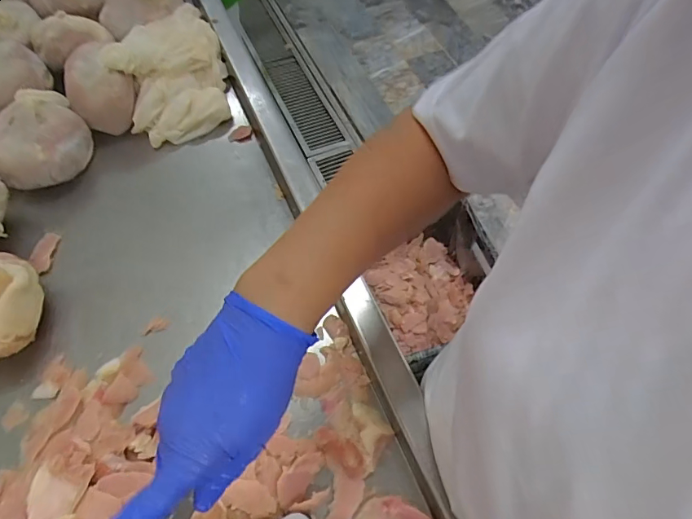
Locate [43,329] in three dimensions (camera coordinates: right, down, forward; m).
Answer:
(-0.386, 0.089, 0.578)

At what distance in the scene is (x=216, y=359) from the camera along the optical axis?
0.888 ft

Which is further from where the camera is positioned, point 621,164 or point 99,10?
point 99,10

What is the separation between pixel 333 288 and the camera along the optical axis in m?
0.289

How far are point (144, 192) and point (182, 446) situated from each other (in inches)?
20.91

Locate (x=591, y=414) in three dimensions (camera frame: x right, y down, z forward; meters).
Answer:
(0.109, 0.069, 0.211)

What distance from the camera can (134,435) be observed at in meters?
0.511

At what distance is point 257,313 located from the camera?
26.9 centimetres

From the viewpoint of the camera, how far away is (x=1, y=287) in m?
0.521

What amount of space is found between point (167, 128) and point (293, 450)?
1.722ft

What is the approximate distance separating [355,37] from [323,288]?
229.8 cm

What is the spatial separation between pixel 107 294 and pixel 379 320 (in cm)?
37.3

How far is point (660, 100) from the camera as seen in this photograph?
0.185 metres

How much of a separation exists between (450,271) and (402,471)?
0.719 m

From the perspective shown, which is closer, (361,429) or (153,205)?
(361,429)

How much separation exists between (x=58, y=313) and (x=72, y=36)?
49.7cm

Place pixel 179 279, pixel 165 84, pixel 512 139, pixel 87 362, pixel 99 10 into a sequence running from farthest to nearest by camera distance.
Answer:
1. pixel 99 10
2. pixel 165 84
3. pixel 179 279
4. pixel 87 362
5. pixel 512 139

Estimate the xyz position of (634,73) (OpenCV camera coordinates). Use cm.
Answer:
(11.8, -7.6, 19.0)

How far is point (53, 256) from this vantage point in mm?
632

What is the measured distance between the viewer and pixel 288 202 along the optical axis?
0.640m

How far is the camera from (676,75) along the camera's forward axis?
180 millimetres

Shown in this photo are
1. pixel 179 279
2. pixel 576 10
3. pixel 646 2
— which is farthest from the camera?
pixel 179 279
